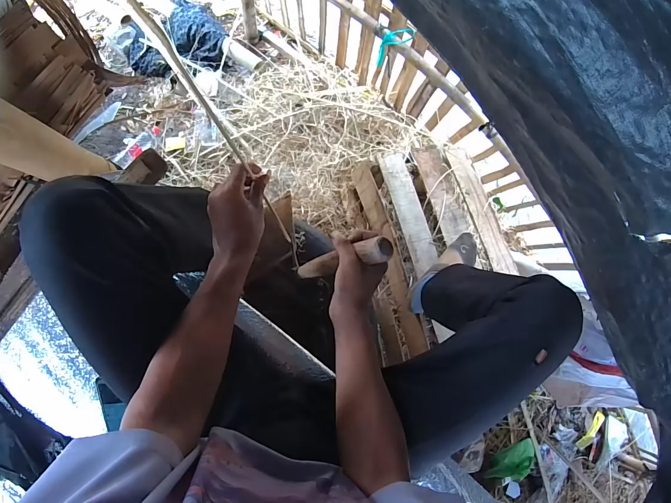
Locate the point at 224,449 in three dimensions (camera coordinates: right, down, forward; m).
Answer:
(-0.102, 0.199, 0.318)

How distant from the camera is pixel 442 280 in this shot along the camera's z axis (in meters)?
0.733

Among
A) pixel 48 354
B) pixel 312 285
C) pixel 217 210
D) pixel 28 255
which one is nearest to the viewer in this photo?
pixel 28 255

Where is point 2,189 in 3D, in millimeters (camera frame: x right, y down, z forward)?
(-546, -110, 422)

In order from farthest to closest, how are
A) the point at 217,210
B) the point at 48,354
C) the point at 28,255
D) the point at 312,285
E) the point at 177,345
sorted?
the point at 312,285, the point at 48,354, the point at 217,210, the point at 177,345, the point at 28,255

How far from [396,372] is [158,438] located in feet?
1.051

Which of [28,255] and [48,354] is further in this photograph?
[48,354]

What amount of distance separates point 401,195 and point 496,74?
0.453 metres

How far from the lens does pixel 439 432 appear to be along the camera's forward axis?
1.376 ft

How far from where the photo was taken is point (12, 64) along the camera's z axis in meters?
0.349

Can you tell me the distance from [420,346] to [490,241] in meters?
0.349

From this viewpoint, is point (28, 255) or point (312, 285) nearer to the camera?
point (28, 255)

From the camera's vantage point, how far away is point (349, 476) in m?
0.383

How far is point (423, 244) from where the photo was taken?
905 millimetres

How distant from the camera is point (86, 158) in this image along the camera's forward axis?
0.504 meters

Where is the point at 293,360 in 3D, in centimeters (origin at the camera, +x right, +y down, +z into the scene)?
(-6.5, 17.9, 58.7)

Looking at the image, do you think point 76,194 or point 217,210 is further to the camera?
point 217,210

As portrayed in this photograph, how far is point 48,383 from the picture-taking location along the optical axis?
0.513m

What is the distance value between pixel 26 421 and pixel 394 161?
1.054 metres

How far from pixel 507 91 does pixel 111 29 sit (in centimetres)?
150.0

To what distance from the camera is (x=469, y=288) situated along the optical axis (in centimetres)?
60.9

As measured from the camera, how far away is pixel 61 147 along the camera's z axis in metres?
0.431

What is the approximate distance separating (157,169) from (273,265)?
0.307 m
